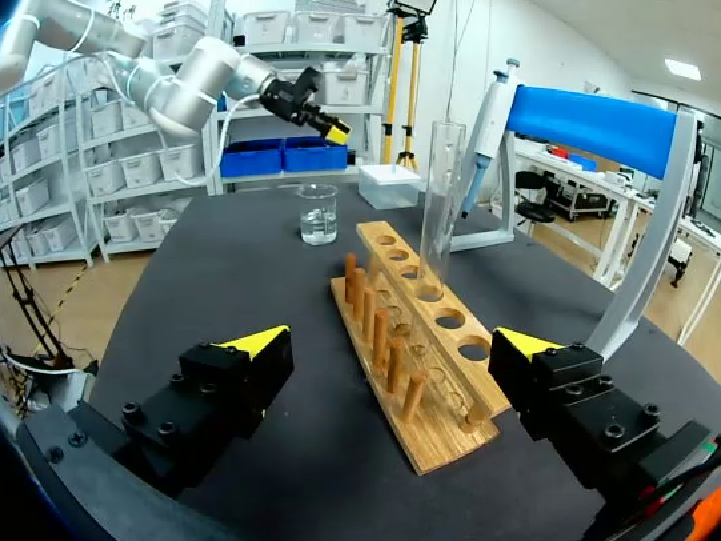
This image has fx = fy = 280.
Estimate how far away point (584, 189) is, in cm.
272.7
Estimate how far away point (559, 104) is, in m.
0.260
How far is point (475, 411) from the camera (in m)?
0.154
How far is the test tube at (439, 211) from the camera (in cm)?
18.7
